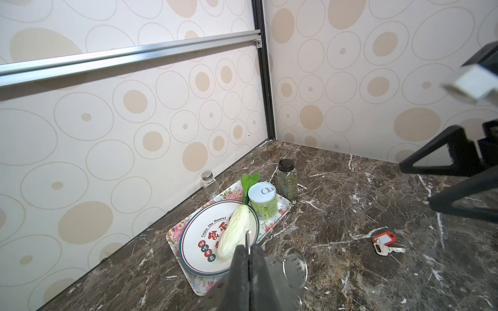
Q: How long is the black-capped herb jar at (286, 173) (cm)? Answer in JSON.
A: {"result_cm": 11.4}
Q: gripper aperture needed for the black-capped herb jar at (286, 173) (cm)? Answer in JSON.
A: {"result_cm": 5.3}
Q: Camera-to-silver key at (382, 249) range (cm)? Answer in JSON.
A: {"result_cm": 34.4}
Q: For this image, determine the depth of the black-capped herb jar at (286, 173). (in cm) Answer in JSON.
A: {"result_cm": 46.8}
